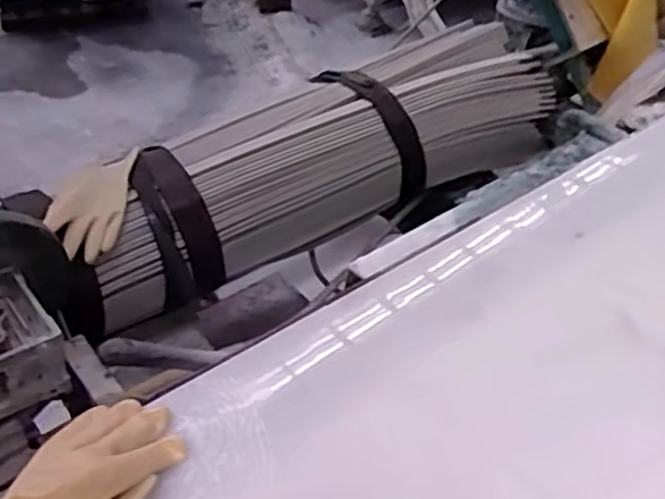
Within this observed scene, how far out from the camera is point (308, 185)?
3.654 feet

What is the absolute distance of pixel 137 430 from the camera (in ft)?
2.226

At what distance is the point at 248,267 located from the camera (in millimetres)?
1125

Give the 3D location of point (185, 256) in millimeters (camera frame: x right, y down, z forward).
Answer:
(-210, 11, 1032)

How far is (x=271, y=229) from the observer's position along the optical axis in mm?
1110

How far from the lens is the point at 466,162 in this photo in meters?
1.264

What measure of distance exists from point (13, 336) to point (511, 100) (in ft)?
2.916

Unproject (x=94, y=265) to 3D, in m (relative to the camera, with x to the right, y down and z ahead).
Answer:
(-0.328, 0.023, 0.988)

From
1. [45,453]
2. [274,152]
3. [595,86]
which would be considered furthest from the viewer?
[595,86]

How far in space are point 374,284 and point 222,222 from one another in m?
0.284

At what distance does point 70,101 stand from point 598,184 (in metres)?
1.972

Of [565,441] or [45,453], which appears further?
[565,441]

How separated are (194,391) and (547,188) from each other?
0.563 meters

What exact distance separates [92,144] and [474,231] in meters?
1.836

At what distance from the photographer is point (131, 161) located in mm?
1150

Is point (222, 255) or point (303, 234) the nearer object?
point (222, 255)

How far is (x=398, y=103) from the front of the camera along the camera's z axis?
118.6 centimetres

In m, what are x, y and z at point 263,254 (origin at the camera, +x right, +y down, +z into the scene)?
(-0.108, 0.008, 1.137)

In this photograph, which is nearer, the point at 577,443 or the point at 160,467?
the point at 160,467

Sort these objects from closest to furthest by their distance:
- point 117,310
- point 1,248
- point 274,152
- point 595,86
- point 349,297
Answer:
point 1,248 → point 349,297 → point 117,310 → point 274,152 → point 595,86

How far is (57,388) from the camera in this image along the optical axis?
2.429 feet

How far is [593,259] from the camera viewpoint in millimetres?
939

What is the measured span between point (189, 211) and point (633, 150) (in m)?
0.659
